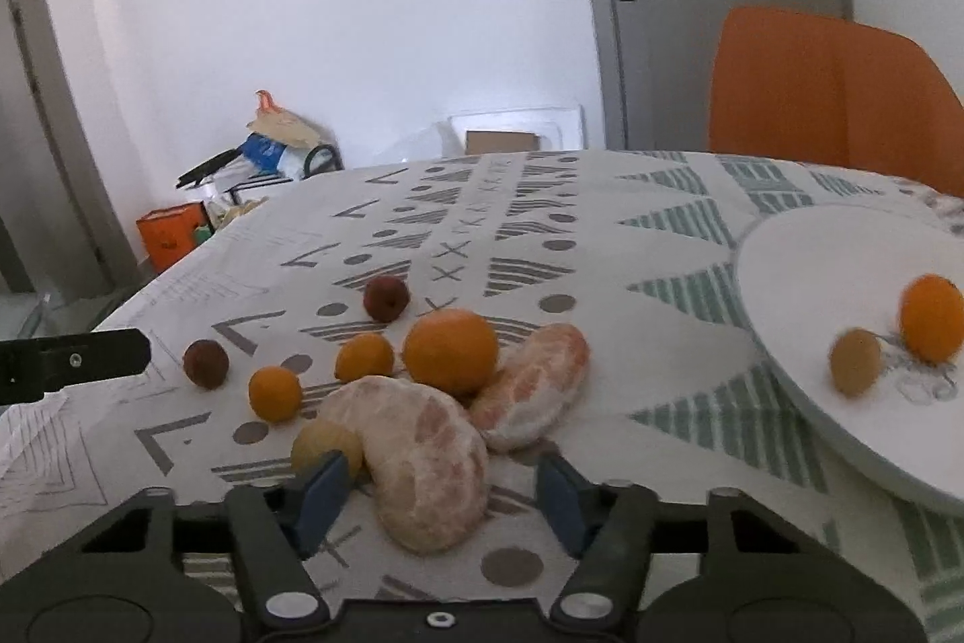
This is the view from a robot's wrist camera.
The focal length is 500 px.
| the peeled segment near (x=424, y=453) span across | 3 cm |
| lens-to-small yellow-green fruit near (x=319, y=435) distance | 15 cm |
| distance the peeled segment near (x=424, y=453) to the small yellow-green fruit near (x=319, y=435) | 3 cm |
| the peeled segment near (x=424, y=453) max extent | 6 cm |
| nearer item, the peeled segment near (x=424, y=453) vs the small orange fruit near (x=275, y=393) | the peeled segment |
